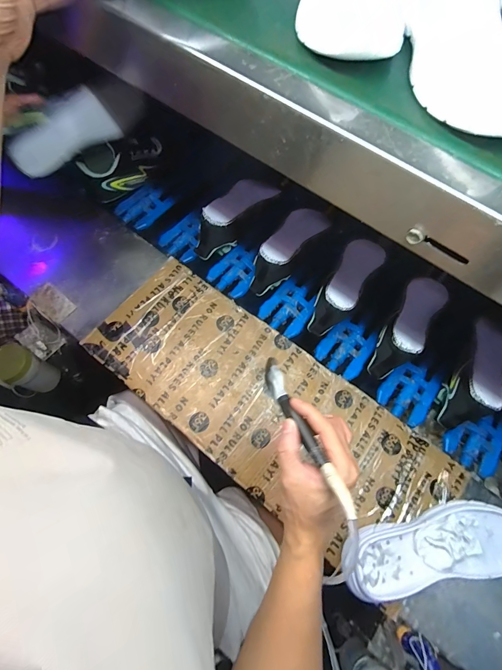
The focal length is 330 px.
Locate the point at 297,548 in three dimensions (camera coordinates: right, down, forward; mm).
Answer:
(46, 211, 330)

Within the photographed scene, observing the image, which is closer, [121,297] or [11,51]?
[11,51]

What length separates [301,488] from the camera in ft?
1.057

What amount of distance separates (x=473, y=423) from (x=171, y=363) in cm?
57.3

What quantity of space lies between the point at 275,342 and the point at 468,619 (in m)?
0.503

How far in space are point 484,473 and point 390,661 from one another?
337mm

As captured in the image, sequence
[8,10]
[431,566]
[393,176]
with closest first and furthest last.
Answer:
[8,10] → [431,566] → [393,176]

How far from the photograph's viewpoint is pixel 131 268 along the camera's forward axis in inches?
26.60

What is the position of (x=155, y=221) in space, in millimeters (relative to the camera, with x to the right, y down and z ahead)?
(-224, -263, 776)

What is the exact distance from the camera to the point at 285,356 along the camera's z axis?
611mm

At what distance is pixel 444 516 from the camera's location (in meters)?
0.504

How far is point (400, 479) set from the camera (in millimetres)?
547

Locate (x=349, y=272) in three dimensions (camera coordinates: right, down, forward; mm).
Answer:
(189, -120, 642)

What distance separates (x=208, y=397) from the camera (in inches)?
22.94

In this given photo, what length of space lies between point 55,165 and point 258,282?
402 mm

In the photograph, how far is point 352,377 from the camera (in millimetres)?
648

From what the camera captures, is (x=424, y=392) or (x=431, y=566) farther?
(x=424, y=392)

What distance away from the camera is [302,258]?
0.677 metres

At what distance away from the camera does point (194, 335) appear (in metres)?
0.625

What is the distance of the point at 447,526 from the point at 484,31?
2.025 feet

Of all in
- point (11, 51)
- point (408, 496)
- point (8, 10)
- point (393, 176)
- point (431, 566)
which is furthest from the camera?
point (393, 176)

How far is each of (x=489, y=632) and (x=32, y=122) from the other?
103.3 centimetres
